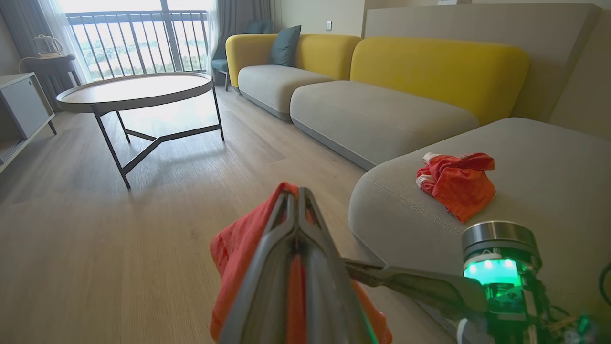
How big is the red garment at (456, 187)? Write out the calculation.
Real size ≈ 13.5 cm
Opposite edges: (456, 156), (456, 216)
Apparent size = 216 - 156 = 60 px
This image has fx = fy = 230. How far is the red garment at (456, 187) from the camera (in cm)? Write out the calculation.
Depth = focal length * real size / apparent size = 230 * 13.5 / 60 = 51.8 cm
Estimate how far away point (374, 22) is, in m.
2.146
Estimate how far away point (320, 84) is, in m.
1.756
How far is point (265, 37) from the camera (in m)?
2.757
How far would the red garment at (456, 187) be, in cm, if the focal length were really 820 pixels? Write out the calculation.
Depth = focal length * real size / apparent size = 820 * 13.5 / 60 = 184.5 cm
